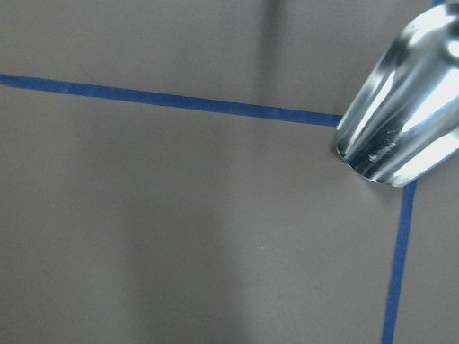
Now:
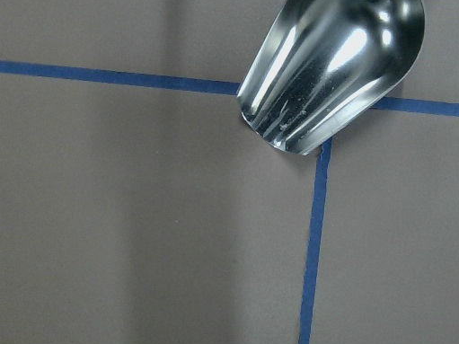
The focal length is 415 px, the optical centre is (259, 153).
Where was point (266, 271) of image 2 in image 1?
[349, 298]
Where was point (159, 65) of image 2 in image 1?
[252, 94]
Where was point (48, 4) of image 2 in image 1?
[142, 30]
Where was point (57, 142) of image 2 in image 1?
[146, 167]
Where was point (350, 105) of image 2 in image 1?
[445, 142]
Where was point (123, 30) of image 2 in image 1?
[217, 60]
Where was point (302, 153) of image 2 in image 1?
[393, 185]
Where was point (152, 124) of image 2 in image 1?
[242, 152]
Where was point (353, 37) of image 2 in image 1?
[449, 76]
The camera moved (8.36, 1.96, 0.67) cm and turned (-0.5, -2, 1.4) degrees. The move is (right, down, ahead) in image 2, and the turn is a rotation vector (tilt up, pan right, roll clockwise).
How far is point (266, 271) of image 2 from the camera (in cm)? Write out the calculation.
Match in image 1: (349, 298)
Lens distortion: small
With the camera's turn undone = (349, 298) rotated by (0.5, 2, -1.4) degrees = (367, 293)
Parallax in x = 367 − 266 = 101 px
Pixels from centre = 367 − 259 = 108 px
Depth = (focal length × move right − pixels from centre × move ahead) ÷ parallax = (415 × 8.36 − 108 × 0.67) ÷ 101 = (3469.4 − 72.36) ÷ 101 = 3397.04 ÷ 101 = 33.6 cm
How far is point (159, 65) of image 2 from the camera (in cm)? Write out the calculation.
Match in image 1: (252, 94)
Lens distortion: small
With the camera's turn undone = (252, 94) rotated by (0.5, 2, -1.4) degrees = (265, 90)
Parallax in x = 265 − 159 = 106 px
Pixels from centre = 265 − 259 = 6 px
Depth = (focal length × move right − pixels from centre × move ahead) ÷ parallax = (415 × 8.36 − 6 × 0.67) ÷ 106 = (3469.4 − 4.02) ÷ 106 = 3465.38 ÷ 106 = 32.7 cm
